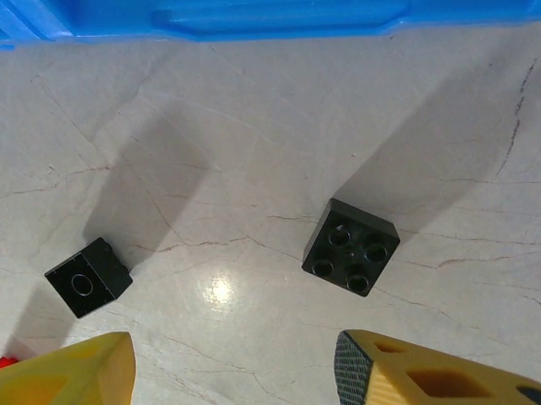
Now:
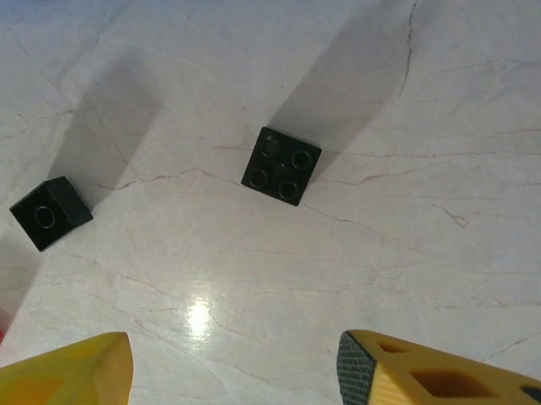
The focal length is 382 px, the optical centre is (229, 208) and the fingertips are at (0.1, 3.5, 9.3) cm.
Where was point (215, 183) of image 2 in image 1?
[268, 254]
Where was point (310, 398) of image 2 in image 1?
out of view
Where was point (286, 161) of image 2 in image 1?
[357, 251]
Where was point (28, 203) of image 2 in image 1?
[64, 271]
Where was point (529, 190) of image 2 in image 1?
out of view
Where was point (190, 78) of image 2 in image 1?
[243, 140]
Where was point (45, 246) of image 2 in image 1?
[83, 314]
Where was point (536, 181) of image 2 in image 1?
out of view
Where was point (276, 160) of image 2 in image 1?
[346, 249]
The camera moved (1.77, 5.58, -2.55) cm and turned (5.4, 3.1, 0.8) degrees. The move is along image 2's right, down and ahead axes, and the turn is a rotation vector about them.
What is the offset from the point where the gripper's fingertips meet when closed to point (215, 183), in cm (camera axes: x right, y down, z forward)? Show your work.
Match in image 1: (268, 254)
Lens distortion: small
Without the rotation = (268, 254) rotated by (-5.4, -3.1, -0.8) degrees = (249, 290)
Shift in y = 290 − 183 = 107 px
Pixels from centre = 290 − 208 = 82 px
Depth = (focal length × move down − pixels from centre × move ahead) ÷ shift = (382 × 5.58 − 82 × (-2.55)) ÷ 107 = (2131.56 − (-209.1)) ÷ 107 = 2340.66 ÷ 107 = 21.9 cm
Right of the camera = (x − centre x) × depth ÷ focal length = (215 − 229) × 21.9 ÷ 382 = -0.8 cm
Down from the camera = (y − centre y) × depth ÷ focal length = (183 − 208) × 21.9 ÷ 382 = -1.4 cm
Offset = (right, down, depth) − fingertips = (-0.8, -1.4, 21.9) − (0.1, 3.5, 9.3) = (-0.9, -4.9, 12.6) cm
Between the fingers? no
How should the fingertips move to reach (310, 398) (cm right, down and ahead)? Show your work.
Match in image 1: out of view, so can't triangulate
Depth ≈ 24.0 cm
Right of the camera ≈ 5.2 cm
Down from the camera ≈ 12.1 cm
Offset = (right, down, depth) − fingertips = (5.2, 12.1, 24.0) − (0.1, 3.5, 9.3) = (5.1, 8.6, 14.7) cm
Between the fingers? no
